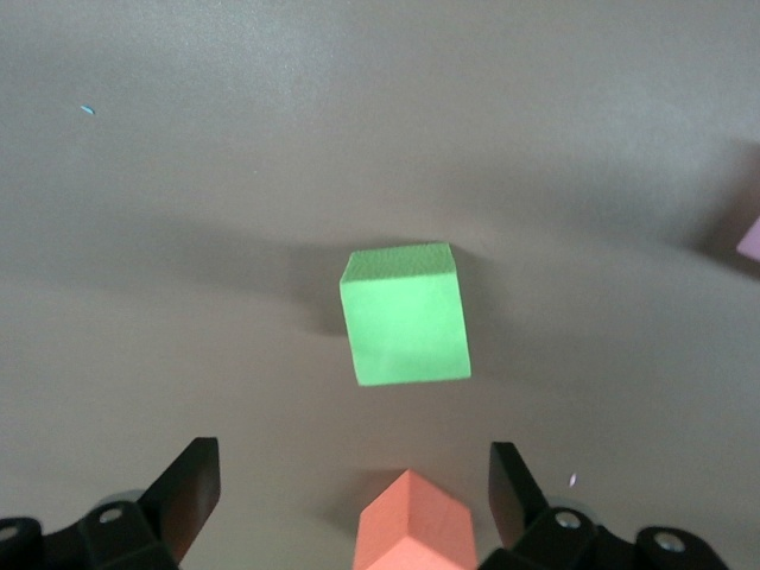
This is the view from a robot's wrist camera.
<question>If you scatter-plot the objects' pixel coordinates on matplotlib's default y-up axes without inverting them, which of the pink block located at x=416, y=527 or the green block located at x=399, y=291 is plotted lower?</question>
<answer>the green block</answer>
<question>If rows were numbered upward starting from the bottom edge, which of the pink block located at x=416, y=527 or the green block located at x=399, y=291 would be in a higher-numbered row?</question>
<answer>the green block</answer>
